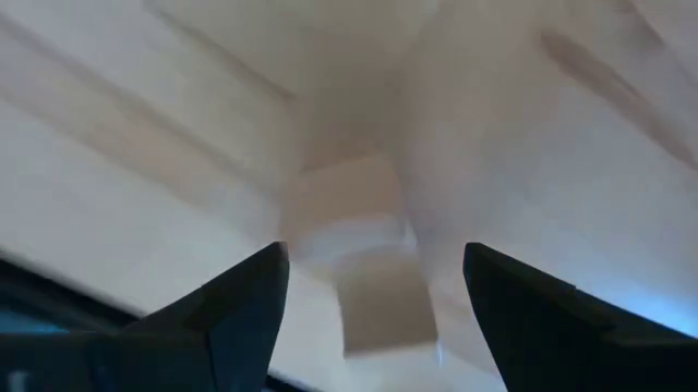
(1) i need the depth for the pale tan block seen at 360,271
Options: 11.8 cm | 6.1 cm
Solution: 11.8 cm
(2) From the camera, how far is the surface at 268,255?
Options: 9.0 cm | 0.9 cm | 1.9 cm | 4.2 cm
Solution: 9.0 cm
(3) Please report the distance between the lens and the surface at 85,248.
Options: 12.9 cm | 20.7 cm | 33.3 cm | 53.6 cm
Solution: 12.9 cm
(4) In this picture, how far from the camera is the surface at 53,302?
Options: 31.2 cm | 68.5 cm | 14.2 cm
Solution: 14.2 cm
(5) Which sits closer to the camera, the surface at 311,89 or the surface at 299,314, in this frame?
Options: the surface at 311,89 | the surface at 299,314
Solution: the surface at 311,89
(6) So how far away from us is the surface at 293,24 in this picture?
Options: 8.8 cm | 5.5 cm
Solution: 8.8 cm
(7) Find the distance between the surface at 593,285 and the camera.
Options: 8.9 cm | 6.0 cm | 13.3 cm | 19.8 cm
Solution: 13.3 cm
